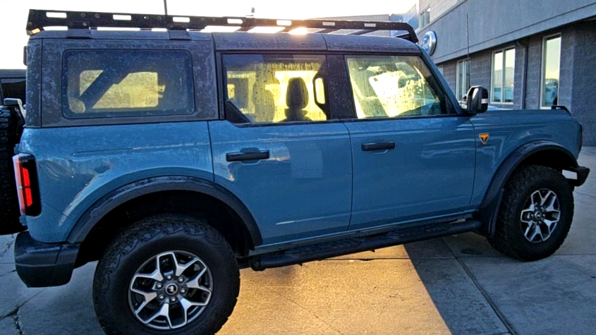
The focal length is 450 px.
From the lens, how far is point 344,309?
3.31 m

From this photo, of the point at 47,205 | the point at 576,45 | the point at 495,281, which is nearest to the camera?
the point at 47,205

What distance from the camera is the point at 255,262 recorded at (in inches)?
125

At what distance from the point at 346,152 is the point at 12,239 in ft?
14.1

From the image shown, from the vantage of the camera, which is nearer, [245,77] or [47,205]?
[47,205]

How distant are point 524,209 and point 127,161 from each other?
10.7 ft

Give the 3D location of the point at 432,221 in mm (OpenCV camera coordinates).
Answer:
(1113, 445, 3735)

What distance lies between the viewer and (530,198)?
391 centimetres

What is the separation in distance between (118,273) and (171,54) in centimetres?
139

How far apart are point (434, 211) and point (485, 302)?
2.53 ft

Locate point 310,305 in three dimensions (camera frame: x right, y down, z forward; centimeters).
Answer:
(10, 104, 342)

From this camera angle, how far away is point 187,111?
9.41ft

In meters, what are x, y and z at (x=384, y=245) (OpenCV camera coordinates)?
(0.65, 0.58, 3.38)

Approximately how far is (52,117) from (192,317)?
1473 mm

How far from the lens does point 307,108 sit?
3.23 m

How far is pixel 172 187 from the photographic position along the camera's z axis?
2712 mm

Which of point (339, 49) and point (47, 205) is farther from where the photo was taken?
point (339, 49)

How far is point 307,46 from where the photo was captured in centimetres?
326

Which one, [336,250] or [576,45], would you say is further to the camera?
[576,45]

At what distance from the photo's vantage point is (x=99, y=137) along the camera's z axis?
8.59 ft

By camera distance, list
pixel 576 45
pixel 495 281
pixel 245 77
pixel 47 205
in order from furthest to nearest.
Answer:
1. pixel 576 45
2. pixel 495 281
3. pixel 245 77
4. pixel 47 205

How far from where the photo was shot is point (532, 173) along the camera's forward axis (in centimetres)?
394

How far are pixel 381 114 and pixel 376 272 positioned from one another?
4.64ft
